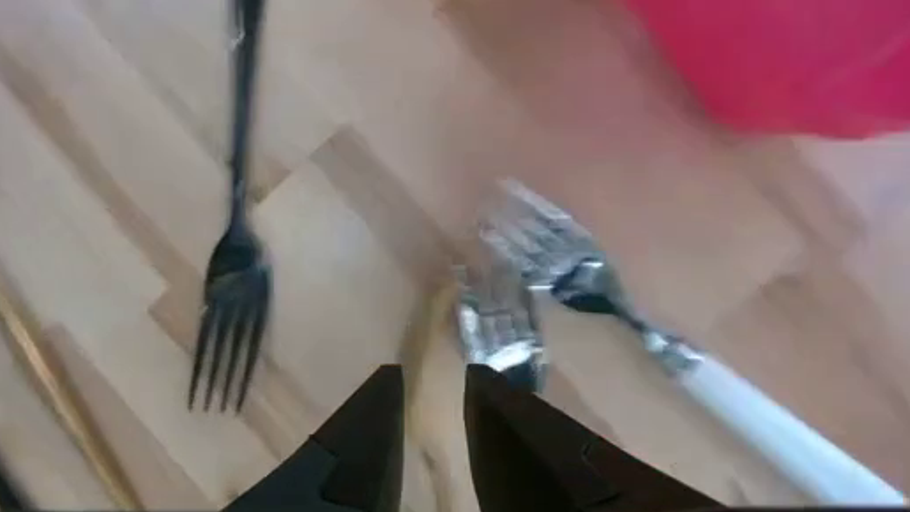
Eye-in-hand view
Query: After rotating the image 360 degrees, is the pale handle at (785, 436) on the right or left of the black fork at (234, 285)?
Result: Right.
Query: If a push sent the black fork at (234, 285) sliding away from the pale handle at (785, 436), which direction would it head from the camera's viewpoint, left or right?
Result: Left.
